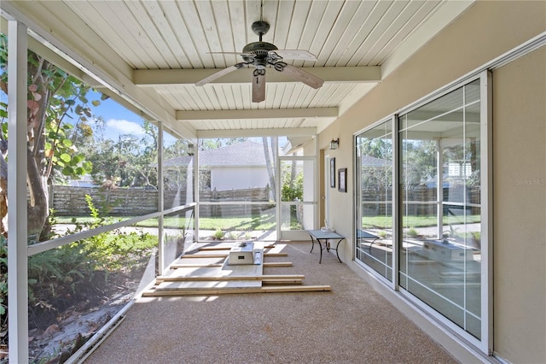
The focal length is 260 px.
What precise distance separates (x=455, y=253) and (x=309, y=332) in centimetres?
145

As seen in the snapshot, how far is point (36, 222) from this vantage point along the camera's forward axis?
5.58 ft

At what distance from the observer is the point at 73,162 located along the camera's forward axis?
2.05m

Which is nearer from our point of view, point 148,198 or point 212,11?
point 212,11

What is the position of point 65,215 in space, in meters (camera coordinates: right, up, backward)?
(-1.56, -0.25, -1.96)

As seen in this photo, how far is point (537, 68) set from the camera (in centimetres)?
147

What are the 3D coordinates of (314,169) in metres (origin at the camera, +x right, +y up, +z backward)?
(0.99, 0.30, -6.28)

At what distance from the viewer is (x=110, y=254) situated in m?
2.62

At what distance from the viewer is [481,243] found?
181 centimetres

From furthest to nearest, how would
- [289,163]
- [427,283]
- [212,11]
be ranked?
[289,163]
[427,283]
[212,11]

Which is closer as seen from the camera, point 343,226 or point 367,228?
point 367,228

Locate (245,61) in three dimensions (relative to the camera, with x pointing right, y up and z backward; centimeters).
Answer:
(-23, 99, -215)

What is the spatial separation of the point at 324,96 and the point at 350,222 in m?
2.08

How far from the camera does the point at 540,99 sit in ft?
4.73

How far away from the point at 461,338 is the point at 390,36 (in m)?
2.64

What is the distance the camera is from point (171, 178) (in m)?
4.40

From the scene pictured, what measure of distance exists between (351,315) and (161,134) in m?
3.48

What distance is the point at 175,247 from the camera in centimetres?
462

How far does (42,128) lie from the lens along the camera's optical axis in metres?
1.75

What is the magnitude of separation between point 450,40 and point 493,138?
920 mm

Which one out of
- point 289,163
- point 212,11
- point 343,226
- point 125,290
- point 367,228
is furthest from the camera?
point 289,163

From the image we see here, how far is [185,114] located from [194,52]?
7.62ft

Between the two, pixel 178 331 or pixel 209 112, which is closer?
pixel 178 331
